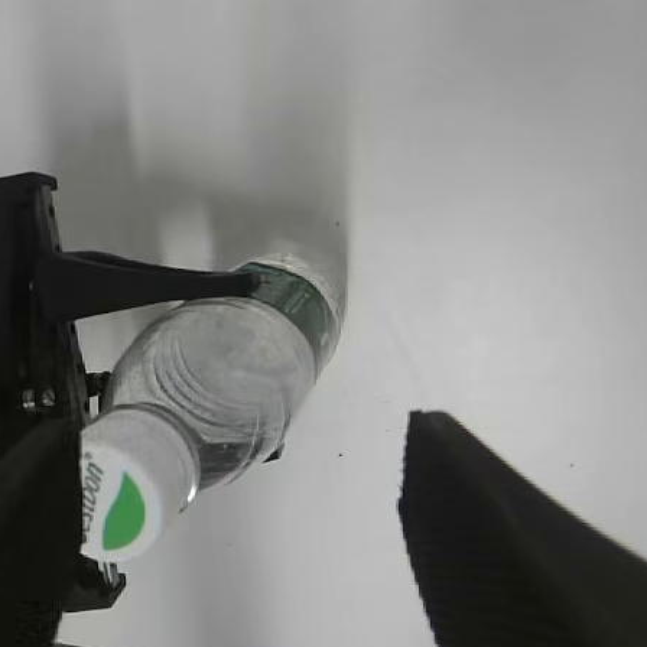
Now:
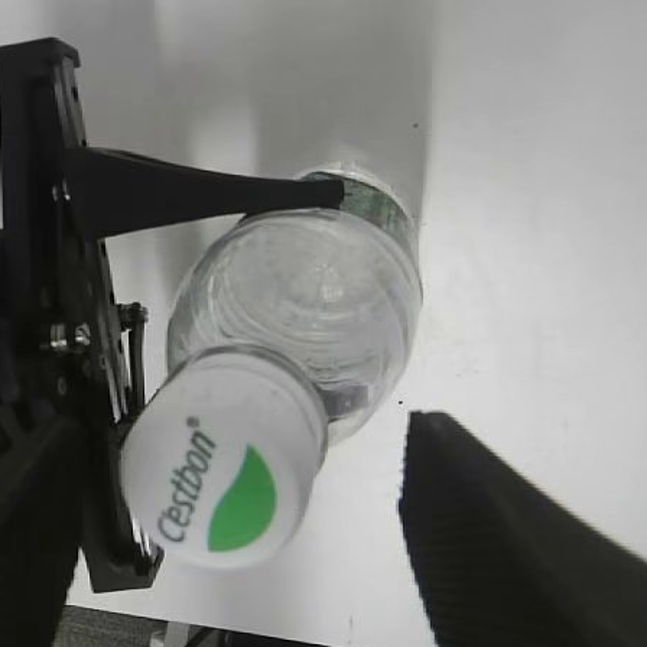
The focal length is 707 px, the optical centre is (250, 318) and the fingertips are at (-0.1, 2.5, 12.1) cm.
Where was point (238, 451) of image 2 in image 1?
[118, 477]
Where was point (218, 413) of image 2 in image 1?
[105, 449]
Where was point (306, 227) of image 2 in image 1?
[219, 313]
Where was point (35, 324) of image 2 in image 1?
[12, 390]
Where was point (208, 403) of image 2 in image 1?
[99, 442]
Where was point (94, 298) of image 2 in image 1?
[63, 369]
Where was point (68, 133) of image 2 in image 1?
[44, 242]
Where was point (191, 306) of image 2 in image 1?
[119, 376]
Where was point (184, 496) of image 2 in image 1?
[85, 509]
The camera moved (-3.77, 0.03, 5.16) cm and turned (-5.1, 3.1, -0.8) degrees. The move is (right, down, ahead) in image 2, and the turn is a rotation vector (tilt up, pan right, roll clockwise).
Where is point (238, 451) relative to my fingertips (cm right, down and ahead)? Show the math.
In image 1: (118, 477)
Lens distortion: small
With the camera's turn undone = (118, 477) rotated by (5.1, -3.1, 0.8) degrees = (79, 411)
Parallax in x = 79 - 238 = -159 px
Pixels from centre = 79 - 250 = -171 px
Depth = (focal length * move right - pixels from centre * move ahead) / parallax = (707 * (-3.77) - (-171) * 5.16) / (-159) = (-2665.39 - (-882.36)) / (-159) = -1783.03 / (-159) = 11.2 cm
Right of the camera = (x - centre x) * depth / focal length = (238 - 250) * 11.2 / 707 = -0.2 cm
Down from the camera = (y - centre y) * depth / focal length = (451 - 318) * 11.2 / 707 = 2.1 cm
Offset = (right, down, depth) - fingertips = (-0.2, 2.1, 11.2) - (-0.1, 2.5, 12.1) = (-0.1, -0.4, -0.9) cm
Between the fingers? yes
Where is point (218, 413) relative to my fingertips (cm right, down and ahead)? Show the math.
In image 1: (105, 449)
Lens distortion: small
With the camera's turn undone = (105, 449) rotated by (5.1, -3.1, 0.8) degrees = (65, 384)
Parallax in x = 65 - 218 = -153 px
Pixels from centre = 65 - 250 = -185 px
Depth = (focal length * move right - pixels from centre * move ahead) / parallax = (707 * (-3.77) - (-185) * 5.16) / (-153) = (-2665.39 - (-954.6)) / (-153) = -1710.79 / (-153) = 11.2 cm
Right of the camera = (x - centre x) * depth / focal length = (218 - 250) * 11.2 / 707 = -0.5 cm
Down from the camera = (y - centre y) * depth / focal length = (413 - 318) * 11.2 / 707 = 1.5 cm
Offset = (right, down, depth) - fingertips = (-0.5, 1.5, 11.2) - (-0.1, 2.5, 12.1) = (-0.4, -1.0, -0.9) cm
Between the fingers? maybe
